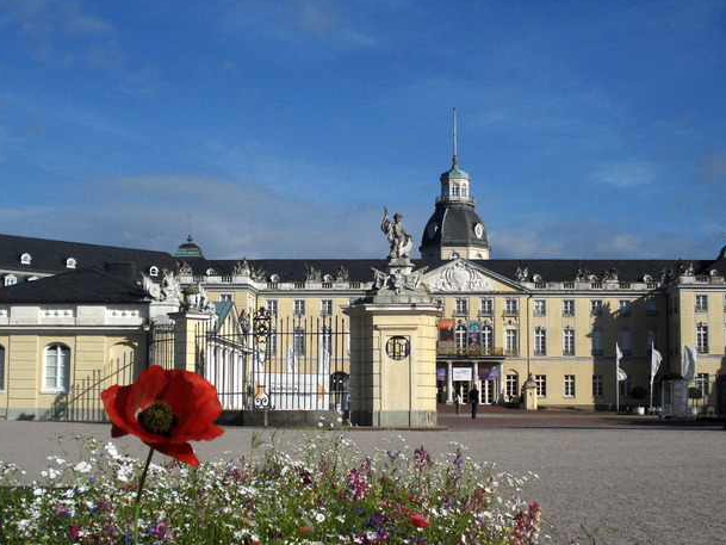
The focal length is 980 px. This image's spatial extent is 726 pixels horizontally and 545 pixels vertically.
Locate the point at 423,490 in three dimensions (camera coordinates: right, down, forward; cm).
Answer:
(53, 191, 856)

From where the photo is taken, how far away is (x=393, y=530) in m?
6.04

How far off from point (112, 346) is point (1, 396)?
12.1 ft

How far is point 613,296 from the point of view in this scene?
244ft

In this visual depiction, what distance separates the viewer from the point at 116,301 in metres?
28.8

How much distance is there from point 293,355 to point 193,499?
2338 cm

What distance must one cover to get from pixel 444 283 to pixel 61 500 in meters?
68.9

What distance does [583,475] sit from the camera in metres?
13.1

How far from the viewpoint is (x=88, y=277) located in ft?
101

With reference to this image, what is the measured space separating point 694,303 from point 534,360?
1229 cm

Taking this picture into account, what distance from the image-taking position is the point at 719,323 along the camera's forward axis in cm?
6967

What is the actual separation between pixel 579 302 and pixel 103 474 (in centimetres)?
6927

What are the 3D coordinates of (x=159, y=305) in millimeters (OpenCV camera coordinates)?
(-5854, 963, 28445)

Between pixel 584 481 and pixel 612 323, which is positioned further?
pixel 612 323

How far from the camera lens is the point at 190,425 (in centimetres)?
307

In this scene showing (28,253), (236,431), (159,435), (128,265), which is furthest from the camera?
(28,253)

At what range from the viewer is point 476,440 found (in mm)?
19941

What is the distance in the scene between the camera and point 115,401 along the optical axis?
3121 mm

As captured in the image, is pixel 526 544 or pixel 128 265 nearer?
pixel 526 544

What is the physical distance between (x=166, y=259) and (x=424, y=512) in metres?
73.7

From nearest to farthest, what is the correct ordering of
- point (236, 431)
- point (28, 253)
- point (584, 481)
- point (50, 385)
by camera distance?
point (584, 481) → point (236, 431) → point (50, 385) → point (28, 253)

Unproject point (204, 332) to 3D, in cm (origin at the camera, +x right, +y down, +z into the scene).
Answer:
(-403, 152, 2512)

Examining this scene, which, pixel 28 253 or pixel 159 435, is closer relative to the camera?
pixel 159 435
